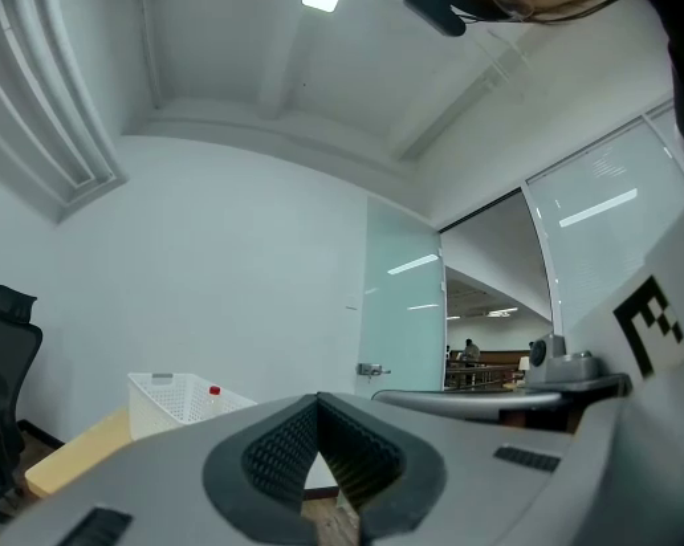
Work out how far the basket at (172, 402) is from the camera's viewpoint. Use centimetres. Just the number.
47.4
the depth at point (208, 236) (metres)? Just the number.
1.143
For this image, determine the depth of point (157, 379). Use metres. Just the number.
0.440
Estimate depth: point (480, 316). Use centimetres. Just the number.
492.5
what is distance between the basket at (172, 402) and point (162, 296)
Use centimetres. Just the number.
72.1
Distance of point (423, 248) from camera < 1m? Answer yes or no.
No.
